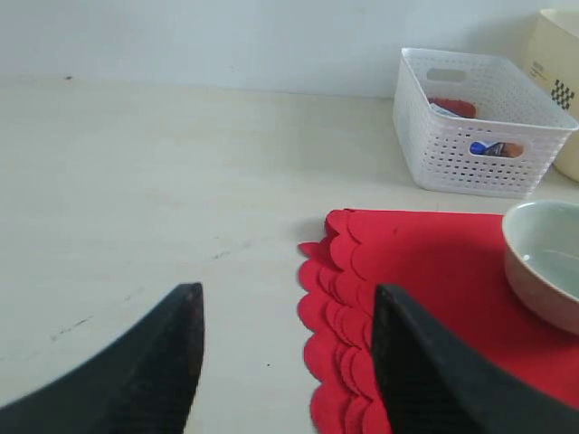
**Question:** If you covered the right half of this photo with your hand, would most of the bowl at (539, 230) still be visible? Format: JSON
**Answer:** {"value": "no"}

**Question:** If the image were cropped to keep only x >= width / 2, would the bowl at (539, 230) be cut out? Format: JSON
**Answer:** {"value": "no"}

